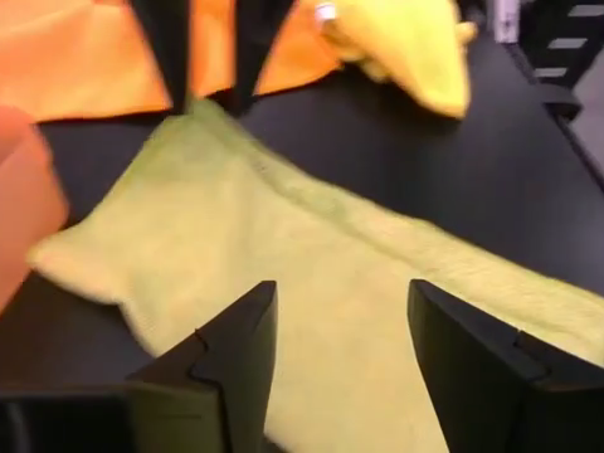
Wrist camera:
1. If I'm looking through this camera, how far away is point column 340, row 264, in metres? No need to be exact.
It's roughly 0.24 m from the lens.
2. How distant is point column 340, row 264 from point column 196, row 142, in metres? No need to be exact.
Roughly 0.13 m.
3. What's the z-distance of point column 510, row 368 from the camera, in metres? No need to be exact.
It's about 0.06 m away.
4. point column 584, row 344 further than 0.33 m from cam
No.
5. the depth at point column 345, row 40, in metres? No need to be exact.
Maybe 0.33 m.
6. How far away does point column 184, row 152 sit from the point where this was shot, in metres? No need to be exact.
About 0.28 m from the camera.
7. How far off is point column 9, row 271 from whoever took this picture, in metres? No need to be exact.
The camera is 0.22 m from point column 9, row 271.
